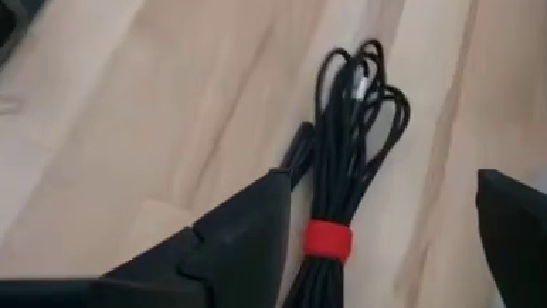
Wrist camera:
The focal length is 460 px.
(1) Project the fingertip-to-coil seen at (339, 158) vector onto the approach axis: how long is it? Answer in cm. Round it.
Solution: about 11 cm
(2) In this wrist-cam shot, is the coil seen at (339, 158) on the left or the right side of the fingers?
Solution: left
